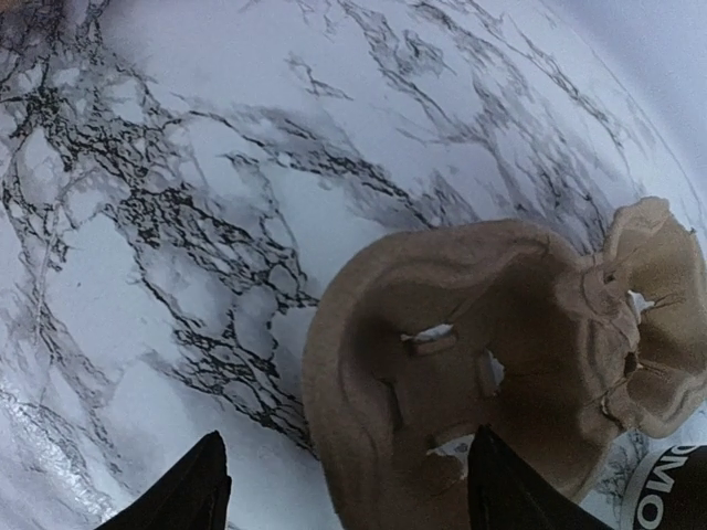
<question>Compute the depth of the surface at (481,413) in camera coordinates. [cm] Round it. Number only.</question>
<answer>14</answer>
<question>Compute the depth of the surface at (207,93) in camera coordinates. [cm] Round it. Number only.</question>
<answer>15</answer>
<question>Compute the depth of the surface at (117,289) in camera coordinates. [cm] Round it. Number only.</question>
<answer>12</answer>
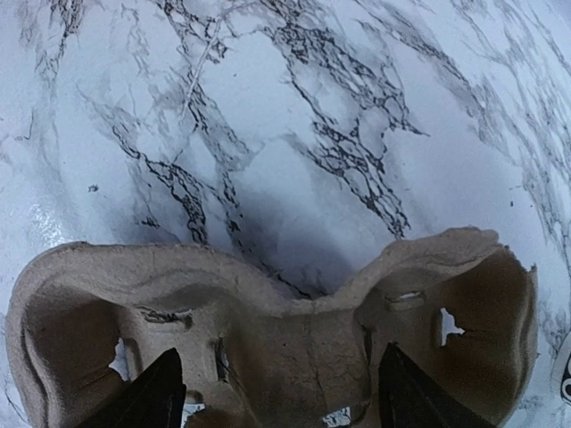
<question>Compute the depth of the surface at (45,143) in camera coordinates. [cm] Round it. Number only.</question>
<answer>12</answer>
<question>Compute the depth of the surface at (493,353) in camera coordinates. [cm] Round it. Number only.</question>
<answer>10</answer>
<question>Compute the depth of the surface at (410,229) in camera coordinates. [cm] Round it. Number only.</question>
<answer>14</answer>
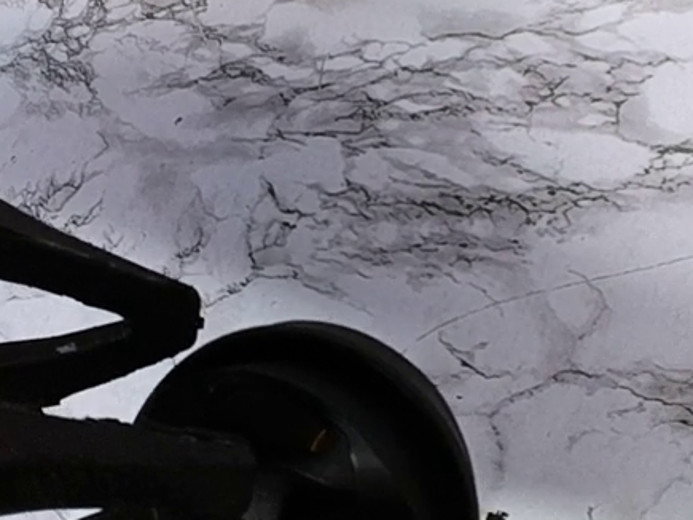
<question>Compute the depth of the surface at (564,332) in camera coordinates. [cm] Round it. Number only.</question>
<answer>21</answer>
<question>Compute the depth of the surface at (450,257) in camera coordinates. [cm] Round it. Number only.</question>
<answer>23</answer>
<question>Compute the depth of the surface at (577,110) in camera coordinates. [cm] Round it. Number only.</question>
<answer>23</answer>
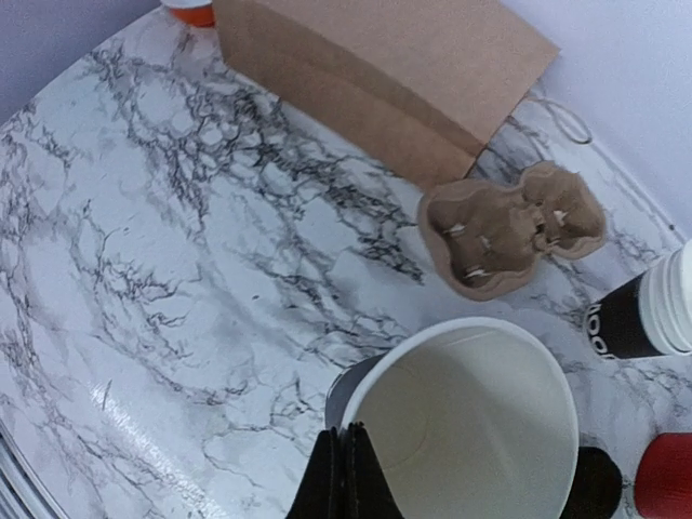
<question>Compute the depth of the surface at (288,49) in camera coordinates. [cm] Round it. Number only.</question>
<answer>31</answer>
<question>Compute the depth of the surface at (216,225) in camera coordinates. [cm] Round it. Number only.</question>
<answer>32</answer>
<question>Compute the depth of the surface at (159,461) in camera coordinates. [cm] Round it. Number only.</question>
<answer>25</answer>
